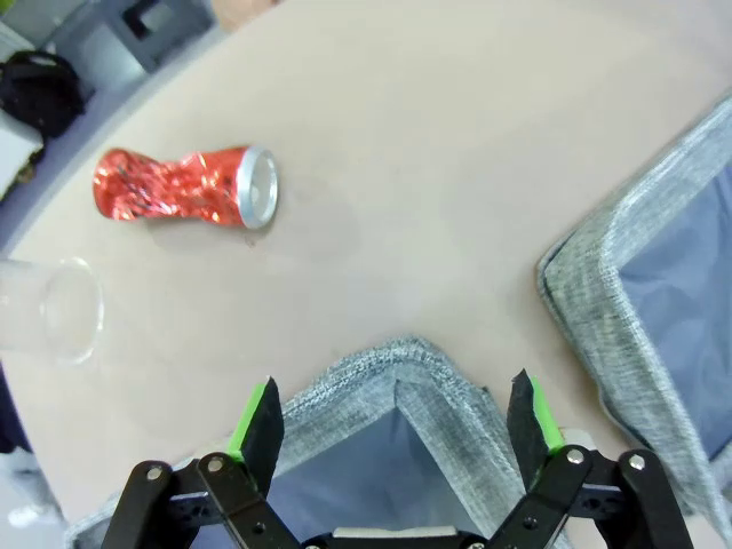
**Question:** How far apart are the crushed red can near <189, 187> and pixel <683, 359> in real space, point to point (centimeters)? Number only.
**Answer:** 32.5

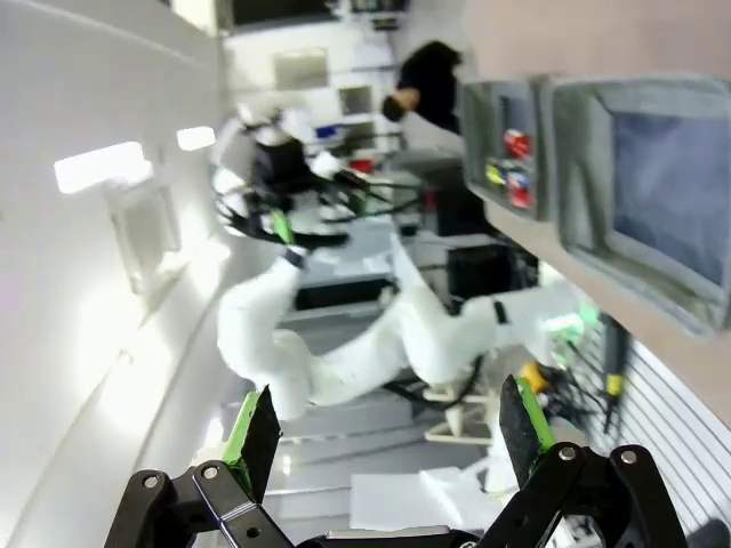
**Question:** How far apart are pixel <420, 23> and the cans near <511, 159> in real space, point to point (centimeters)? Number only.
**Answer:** 416.9

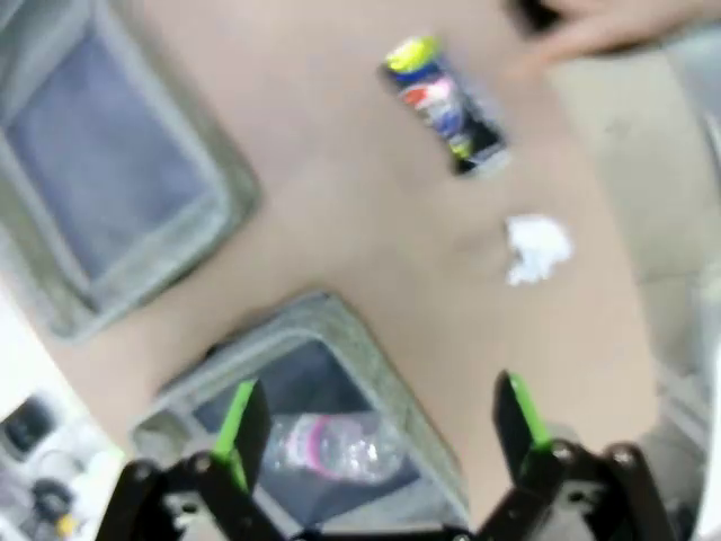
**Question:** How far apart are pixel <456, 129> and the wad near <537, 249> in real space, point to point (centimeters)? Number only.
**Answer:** 12.1

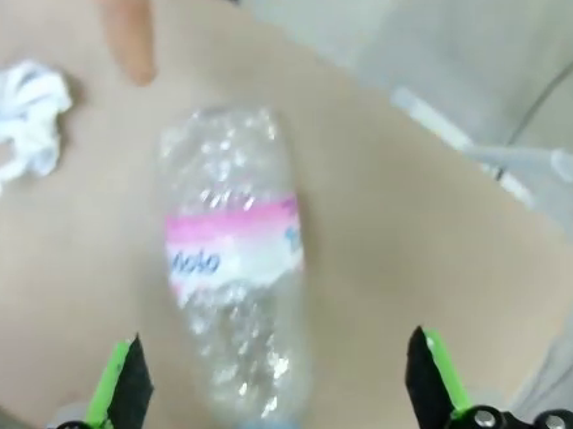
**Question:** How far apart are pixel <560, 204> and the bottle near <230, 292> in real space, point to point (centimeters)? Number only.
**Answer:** 129.8

